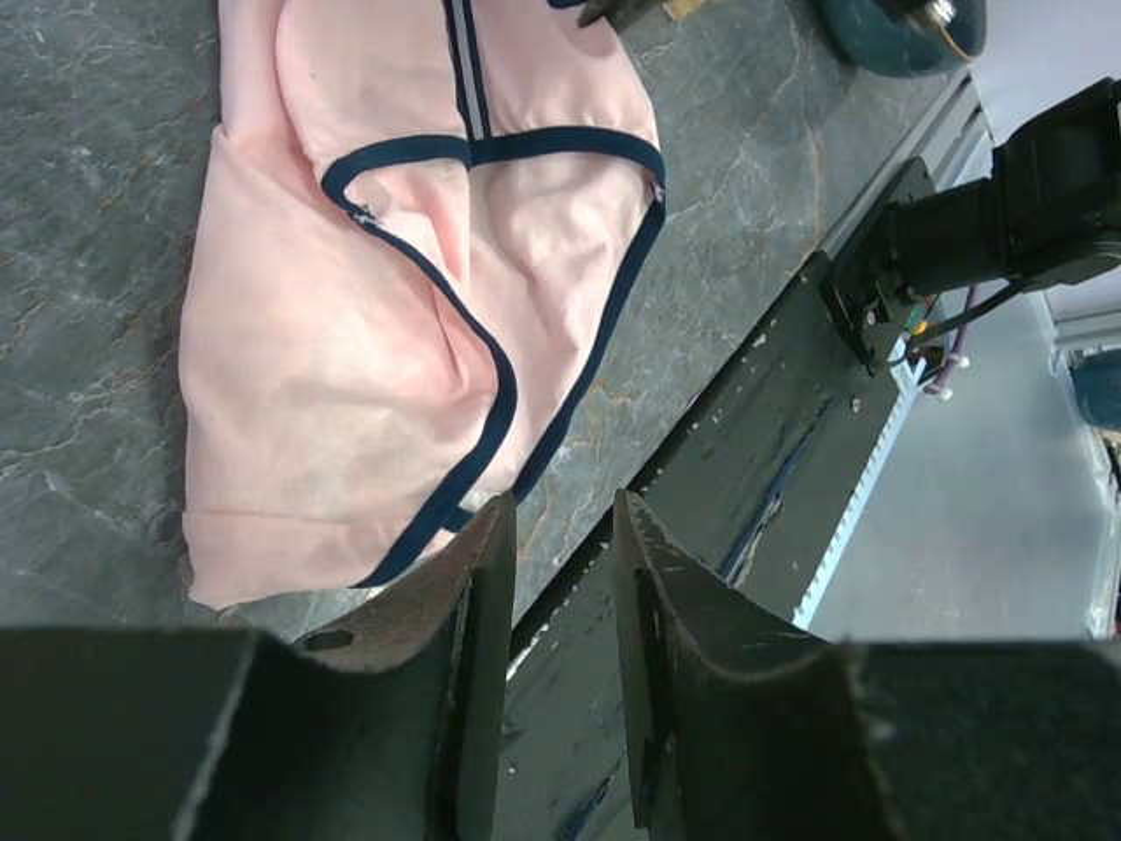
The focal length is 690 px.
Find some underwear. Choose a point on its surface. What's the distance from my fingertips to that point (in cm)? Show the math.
Where the fingertips would meet: pixel (562, 509), depth ~ 14.9 cm
Underwear: pixel (351, 351), depth ~ 19.9 cm
Forward = object depth - fingertip depth = 19.9 - 14.9 = 5.0 cm
Right of the fingertips ~ -6.2 cm
Down from the fingertips ~ -4.0 cm
Distance = sqrt(forward**2 + right**2 + down**2) = sqrt(5.0**2 + (-6.2)**2 + (-4.0)**2) = 8.9 cm
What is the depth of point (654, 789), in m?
0.077
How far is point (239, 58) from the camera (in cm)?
18.2
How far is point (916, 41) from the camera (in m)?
0.409
